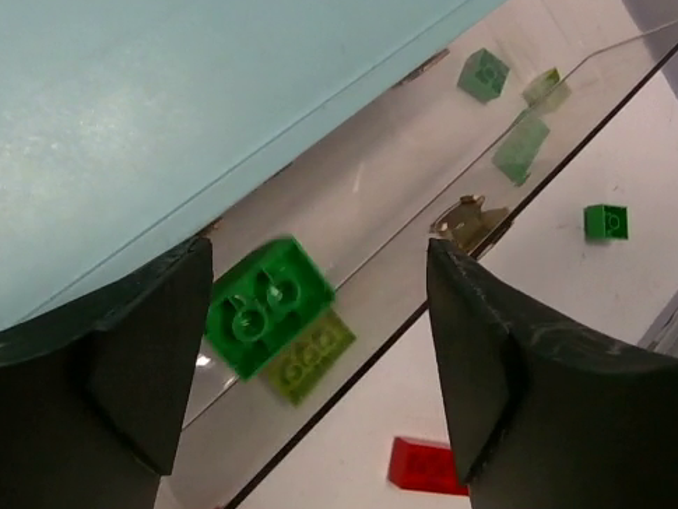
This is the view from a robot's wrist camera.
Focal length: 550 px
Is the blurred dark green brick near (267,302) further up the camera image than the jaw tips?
no
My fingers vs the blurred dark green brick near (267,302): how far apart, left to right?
2.0 cm left
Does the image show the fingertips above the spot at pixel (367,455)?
yes
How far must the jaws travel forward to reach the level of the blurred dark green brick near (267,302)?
1.5 cm
